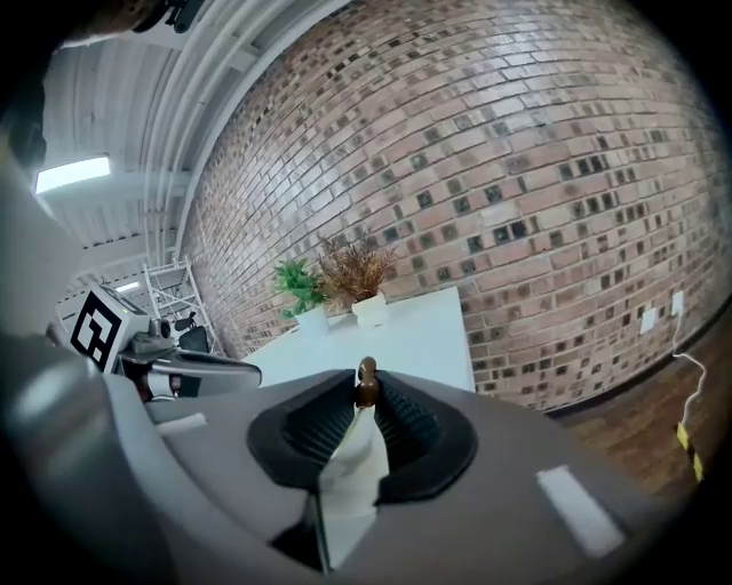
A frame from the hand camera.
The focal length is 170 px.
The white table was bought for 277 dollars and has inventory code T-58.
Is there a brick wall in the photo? Yes, there is a brick wall in the photo.
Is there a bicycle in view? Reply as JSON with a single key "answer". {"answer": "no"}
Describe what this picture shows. A fisheye view past a dark gripper shows a white table with two potted plants against a brick wall, with white ceiling pipes and a light at the upper left.
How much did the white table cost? The white table cost 277 dollars.
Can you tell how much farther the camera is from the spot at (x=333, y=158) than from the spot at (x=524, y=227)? 18.1 cm
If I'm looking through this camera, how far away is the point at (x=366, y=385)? 9.6 cm
